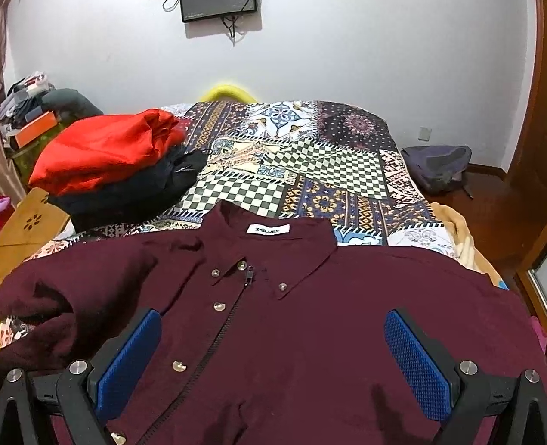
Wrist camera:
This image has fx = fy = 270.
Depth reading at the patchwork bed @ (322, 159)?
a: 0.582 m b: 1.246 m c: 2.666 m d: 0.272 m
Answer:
a
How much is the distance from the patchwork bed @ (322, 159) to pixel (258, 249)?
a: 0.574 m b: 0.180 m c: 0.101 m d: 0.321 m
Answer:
d
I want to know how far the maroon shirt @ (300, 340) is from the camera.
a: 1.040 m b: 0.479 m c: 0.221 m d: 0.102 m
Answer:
c
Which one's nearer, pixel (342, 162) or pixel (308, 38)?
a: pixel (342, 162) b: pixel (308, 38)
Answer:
a
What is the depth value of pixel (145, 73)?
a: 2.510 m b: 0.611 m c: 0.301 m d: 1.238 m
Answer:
d
